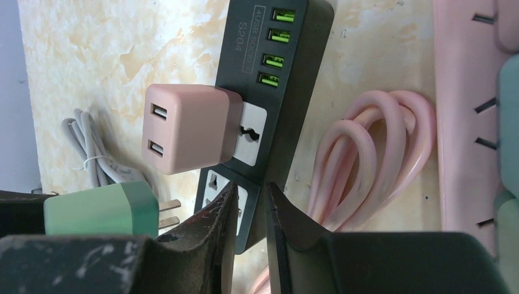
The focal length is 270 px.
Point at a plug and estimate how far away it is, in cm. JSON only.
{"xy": [191, 111], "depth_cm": 11.9}
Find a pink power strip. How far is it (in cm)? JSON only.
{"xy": [470, 59], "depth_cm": 9.0}
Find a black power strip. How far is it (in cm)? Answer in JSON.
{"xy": [276, 33], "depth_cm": 13.4}
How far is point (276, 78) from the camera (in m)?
0.137
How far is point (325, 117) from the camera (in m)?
0.154
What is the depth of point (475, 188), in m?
0.095
